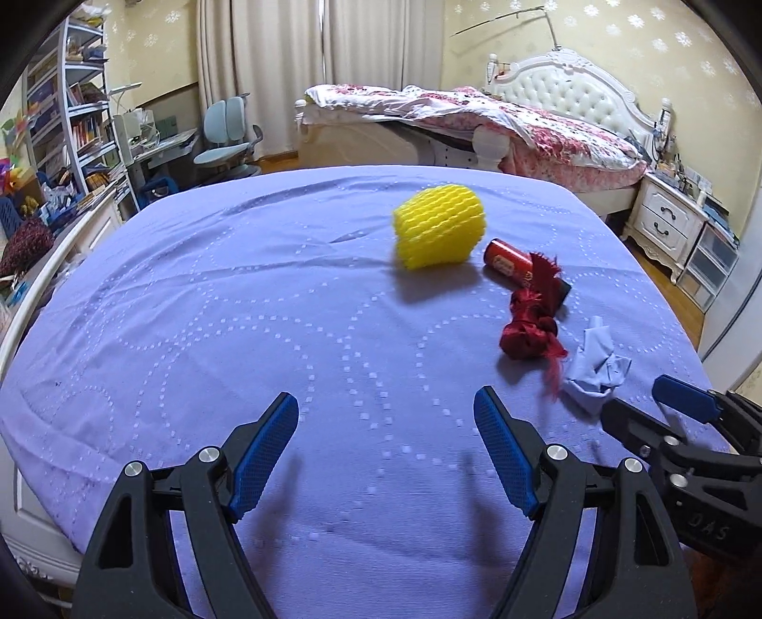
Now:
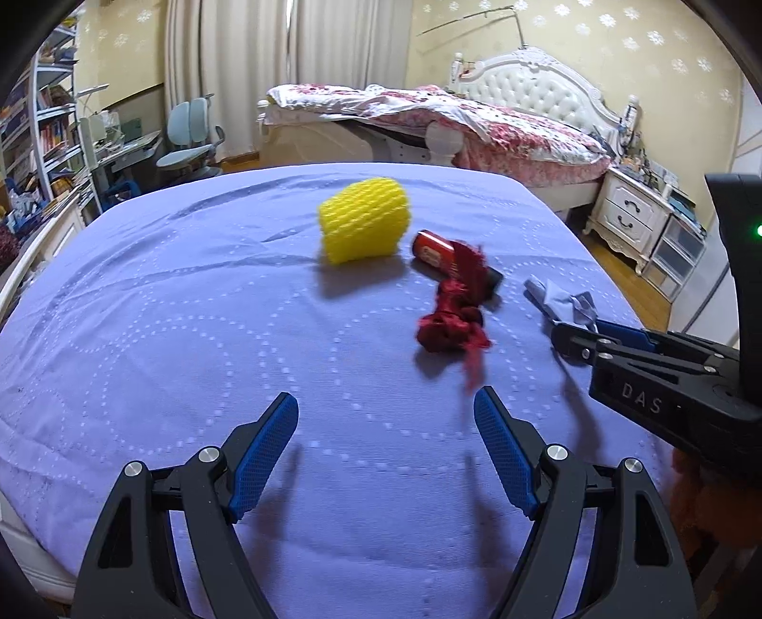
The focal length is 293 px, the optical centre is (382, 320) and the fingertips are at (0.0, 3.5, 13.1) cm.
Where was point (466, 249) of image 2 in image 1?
[543, 261]
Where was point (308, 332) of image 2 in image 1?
[391, 337]
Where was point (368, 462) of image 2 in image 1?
[459, 466]
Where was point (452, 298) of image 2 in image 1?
[530, 308]
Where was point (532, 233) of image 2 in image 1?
[587, 243]
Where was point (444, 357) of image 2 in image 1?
[524, 364]
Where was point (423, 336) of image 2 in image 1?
[507, 345]
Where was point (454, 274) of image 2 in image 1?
[526, 284]
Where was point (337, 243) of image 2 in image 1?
[418, 248]
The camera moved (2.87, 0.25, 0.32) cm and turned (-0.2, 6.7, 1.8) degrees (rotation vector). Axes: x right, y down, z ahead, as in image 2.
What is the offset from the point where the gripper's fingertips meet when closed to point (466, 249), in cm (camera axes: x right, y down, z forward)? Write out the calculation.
In image 1: (543, 261)
Lens distortion: too large to triangulate
Depth by eye ≈ 15.9 cm
Right of the camera ≈ 4.8 cm
Down from the camera ≈ -4.0 cm
Offset = (right, down, depth) - fingertips = (4.8, -4.0, 15.9) - (0.0, 3.5, 13.1) = (4.8, -7.5, 2.8) cm
Between the fingers? no
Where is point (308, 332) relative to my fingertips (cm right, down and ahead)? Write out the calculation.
In image 1: (391, 337)
Lens distortion: small
With the camera's turn undone = (391, 337) rotated by (0.2, -6.7, -1.8) degrees = (357, 336)
Disparity in x = 357 - 308 = 49 px
Pixels from centre = 357 - 382 = -25 px
Depth = (focal length * move right - pixels from centre * move ahead) / disparity = (293 * 2.87 - (-25) * 0.32) / 49 = (840.91 - (-8)) / 49 = 848.91 / 49 = 17.3 cm
Right of the camera = (x - centre x) * depth / focal length = (308 - 382) * 17.3 / 293 = -4.4 cm
Down from the camera = (y - centre y) * depth / focal length = (332 - 320) * 17.3 / 293 = 0.7 cm
Offset = (right, down, depth) - fingertips = (-4.4, 0.7, 17.3) - (0.0, 3.5, 13.1) = (-4.4, -2.8, 4.2) cm
Between the fingers? no
